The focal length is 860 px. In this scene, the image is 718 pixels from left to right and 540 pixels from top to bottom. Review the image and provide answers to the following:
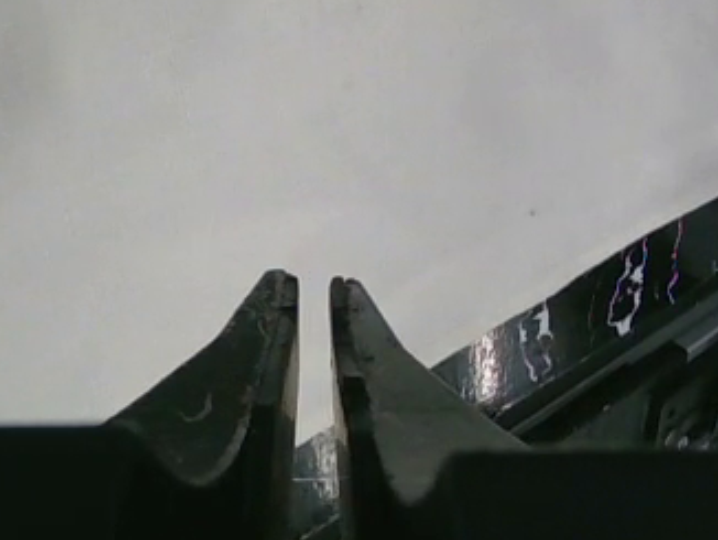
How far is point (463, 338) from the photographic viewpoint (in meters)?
0.354

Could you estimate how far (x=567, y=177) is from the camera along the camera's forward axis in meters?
0.350

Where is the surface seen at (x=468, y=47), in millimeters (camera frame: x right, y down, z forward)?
(36, -74, 283)

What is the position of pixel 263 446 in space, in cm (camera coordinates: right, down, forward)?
(-1.0, 1.9, 9.5)

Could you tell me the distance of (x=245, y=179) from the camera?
25.1 centimetres

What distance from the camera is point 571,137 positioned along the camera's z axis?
0.339m

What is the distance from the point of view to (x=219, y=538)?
0.063 metres

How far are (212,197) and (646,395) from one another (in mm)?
313

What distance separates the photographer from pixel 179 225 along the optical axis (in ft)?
0.802

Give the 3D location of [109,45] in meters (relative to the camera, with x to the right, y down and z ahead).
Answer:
(-0.062, -0.056, 0.207)

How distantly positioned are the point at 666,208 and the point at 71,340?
28.6 cm

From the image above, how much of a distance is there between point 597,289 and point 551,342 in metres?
0.033

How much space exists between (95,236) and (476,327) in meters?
0.177

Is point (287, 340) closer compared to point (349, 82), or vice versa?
point (287, 340)

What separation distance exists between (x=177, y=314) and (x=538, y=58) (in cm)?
15.6

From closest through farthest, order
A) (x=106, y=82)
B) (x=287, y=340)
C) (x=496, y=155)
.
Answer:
(x=287, y=340) < (x=106, y=82) < (x=496, y=155)

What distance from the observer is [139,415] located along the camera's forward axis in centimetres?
8.5

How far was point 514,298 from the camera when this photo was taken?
0.365m

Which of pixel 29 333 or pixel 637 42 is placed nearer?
pixel 29 333

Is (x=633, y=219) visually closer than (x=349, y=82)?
No

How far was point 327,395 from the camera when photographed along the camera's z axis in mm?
317

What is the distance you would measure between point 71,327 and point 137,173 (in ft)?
0.156

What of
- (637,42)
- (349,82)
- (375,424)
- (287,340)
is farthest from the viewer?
(637,42)
